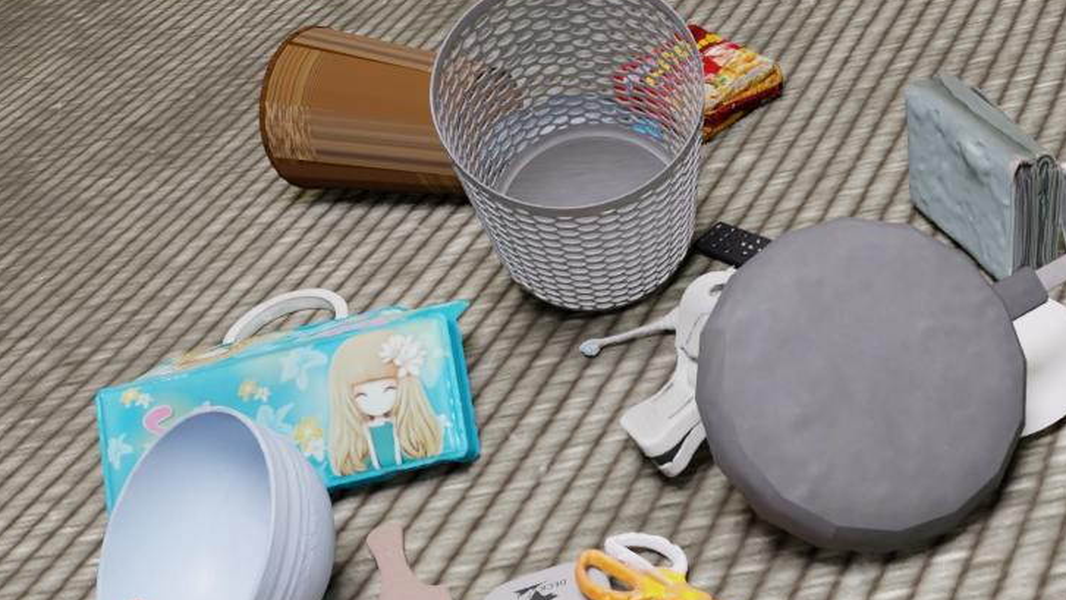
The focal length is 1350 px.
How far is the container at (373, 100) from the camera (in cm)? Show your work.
Edge pixels: (259, 126), (436, 128)
Physical size ~ 14.0 cm
Size in the image = sqrt((436 - 259)**2 + (128 - 126)**2) = 177 px
Depth = focal length * physical size / size in the image = 1350 * 14.0 / 177 = 106.8 cm
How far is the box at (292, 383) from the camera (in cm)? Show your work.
Edge pixels: (98, 431), (469, 385)
Physical size ~ 23.7 cm
Size in the image = sqrt((469 - 98)**2 + (431 - 385)**2) = 374 px
Depth = focal length * physical size / size in the image = 1350 * 23.7 / 374 = 85.5 cm
